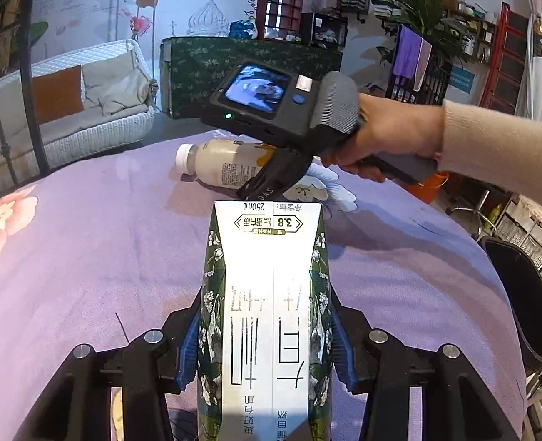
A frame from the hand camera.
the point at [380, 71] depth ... 219.7 cm.
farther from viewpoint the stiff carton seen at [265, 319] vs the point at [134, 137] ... The point at [134, 137].
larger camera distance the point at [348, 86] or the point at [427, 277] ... The point at [427, 277].
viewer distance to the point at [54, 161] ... 92.2 cm.
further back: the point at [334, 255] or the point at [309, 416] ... The point at [334, 255].
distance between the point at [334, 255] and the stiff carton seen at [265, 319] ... 20.0 cm.
